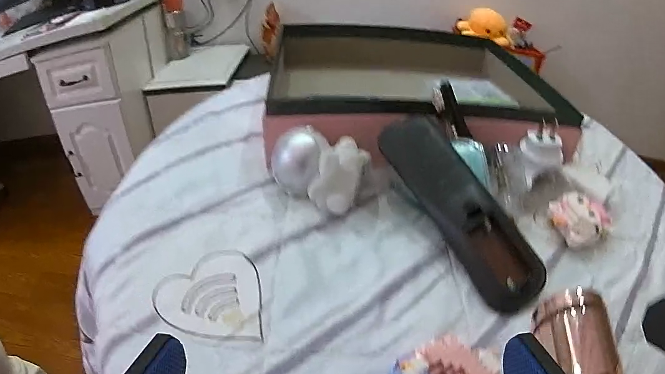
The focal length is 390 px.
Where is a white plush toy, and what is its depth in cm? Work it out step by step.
Location: (334, 188)
Endpoints: (324, 210), (352, 138)
Size in pixels = sqrt((352 - 324)^2 + (210 - 138)^2) = 77 px
Actual size ≈ 5.2 cm
Depth = focal length * actual size / size in pixels = 390 * 5.2 / 77 = 26.3 cm
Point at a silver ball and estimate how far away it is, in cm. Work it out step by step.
Location: (296, 151)
Endpoints: (287, 192), (304, 127)
Size in pixels = sqrt((304 - 287)^2 + (192 - 127)^2) = 67 px
Actual size ≈ 4.8 cm
Depth = focal length * actual size / size in pixels = 390 * 4.8 / 67 = 27.9 cm
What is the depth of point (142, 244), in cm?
23.3
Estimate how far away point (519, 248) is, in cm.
21.8
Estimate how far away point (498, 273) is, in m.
0.214
